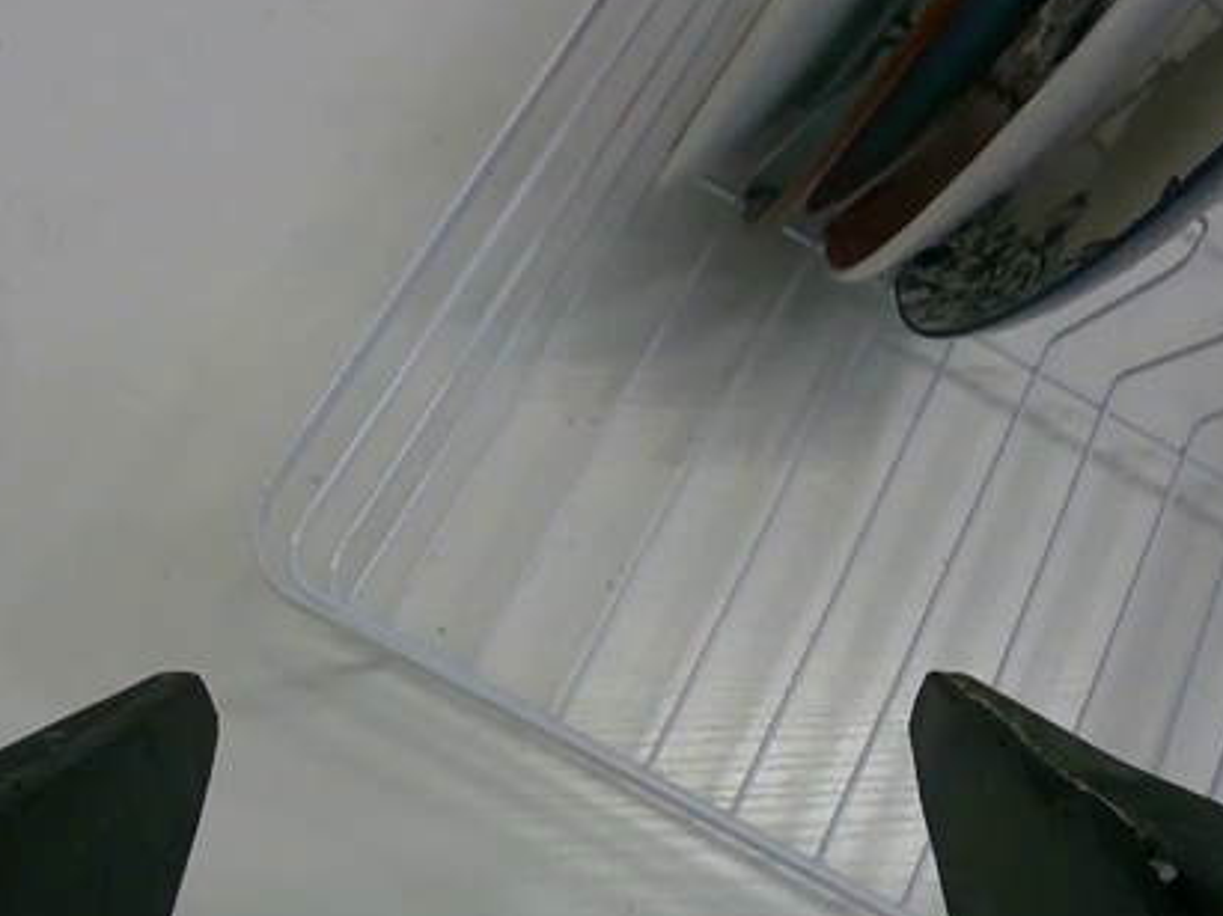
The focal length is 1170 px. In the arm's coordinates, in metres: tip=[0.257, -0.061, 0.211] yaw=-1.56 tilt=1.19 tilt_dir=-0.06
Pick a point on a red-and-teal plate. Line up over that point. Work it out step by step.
Red-and-teal plate: at (977, 37)
Where the gripper would land: (471, 830)
Gap right in the image ≈ 0.108 m
Gap up in the image ≈ 0.174 m
Image right, in the arm's axes = (cos(yaw), sin(yaw)) = (cos(-1.56), sin(-1.56)) = (0.011, -1.000)
Image up, in the arm's axes = (-sin(yaw), cos(yaw)) = (1.000, 0.011)
Move = gap right × image right + gap up × image up = 0.108 × (0.011, -1.000) + 0.174 × (1.000, 0.011) = (0.175, -0.106) m
Goal = tip + move = (0.257, -0.061) + (0.175, -0.106) = (0.432, -0.167) m
Distance to move = √(0.175² + (-0.106)²) = 0.205 m
Lined up to begin with (within 0.02 m)? 0.205 ≥ 0.02, so no
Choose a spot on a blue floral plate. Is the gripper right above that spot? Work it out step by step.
Blue floral plate: at (1072, 215)
Where the gripper would land: (471, 830)
Gap right in the image ≈ 0.151 m
Gap up in the image ≈ 0.153 m
Image right, in the arm's axes = (cos(yaw), sin(yaw)) = (cos(-1.56), sin(-1.56)) = (0.011, -1.000)
Image up, in the arm's axes = (-sin(yaw), cos(yaw)) = (1.000, 0.011)
Move = gap right × image right + gap up × image up = 0.151 × (0.011, -1.000) + 0.153 × (1.000, 0.011) = (0.155, -0.149) m
Goal = tip + move = (0.257, -0.061) + (0.155, -0.149) = (0.412, -0.210) m
Distance to move = √(0.155² + (-0.149)²) = 0.215 m
Lined up (within 0.02 m)? 0.215 ≥ 0.02, so no
